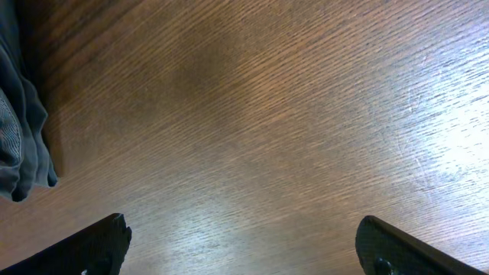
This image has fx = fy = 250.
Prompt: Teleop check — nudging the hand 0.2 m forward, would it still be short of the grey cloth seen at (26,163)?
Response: no

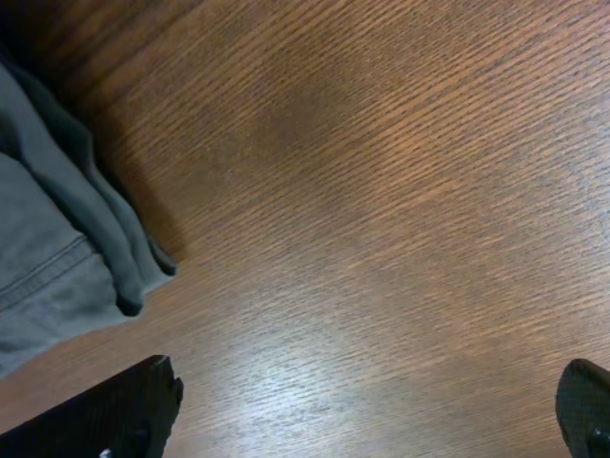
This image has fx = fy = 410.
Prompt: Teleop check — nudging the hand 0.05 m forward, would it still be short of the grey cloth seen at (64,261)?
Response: yes

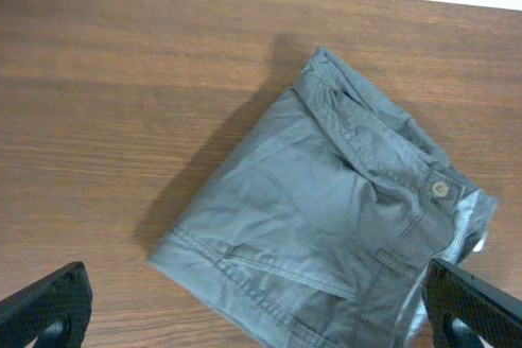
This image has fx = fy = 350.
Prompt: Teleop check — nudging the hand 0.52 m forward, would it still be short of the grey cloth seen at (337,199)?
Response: no

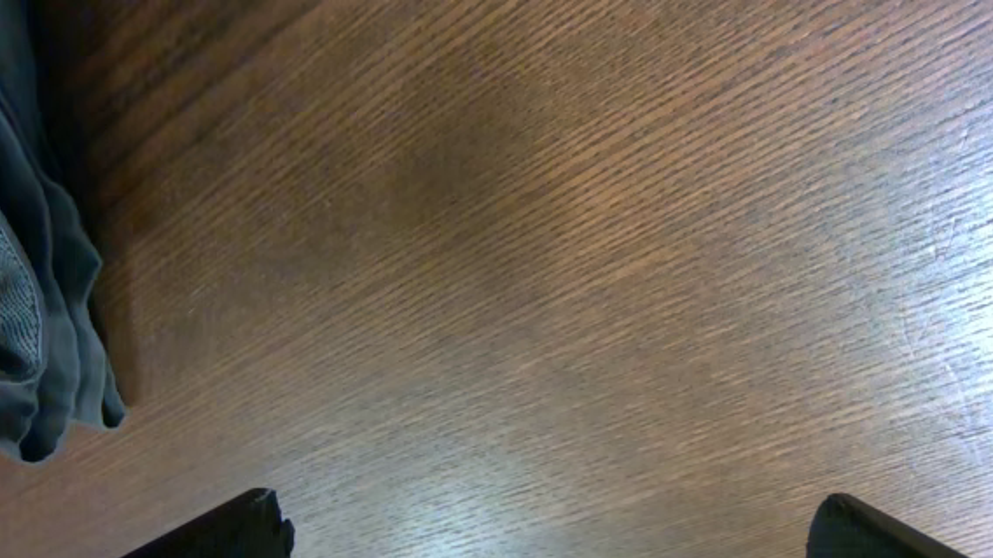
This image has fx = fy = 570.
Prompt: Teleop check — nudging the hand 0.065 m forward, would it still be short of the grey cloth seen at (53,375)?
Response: yes

